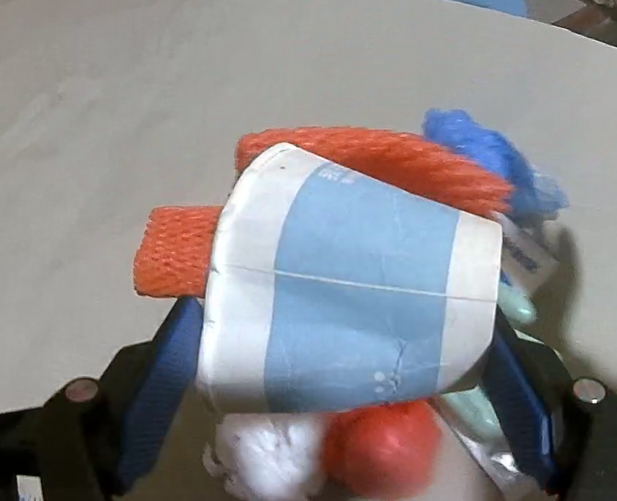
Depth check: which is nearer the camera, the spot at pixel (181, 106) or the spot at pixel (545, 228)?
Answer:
the spot at pixel (545, 228)
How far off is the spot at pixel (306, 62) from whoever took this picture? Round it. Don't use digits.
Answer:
sixteen inches
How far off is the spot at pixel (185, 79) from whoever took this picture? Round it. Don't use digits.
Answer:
sixteen inches
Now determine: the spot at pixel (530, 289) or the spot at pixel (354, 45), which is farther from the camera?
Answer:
the spot at pixel (354, 45)
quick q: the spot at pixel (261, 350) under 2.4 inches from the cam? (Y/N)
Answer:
N
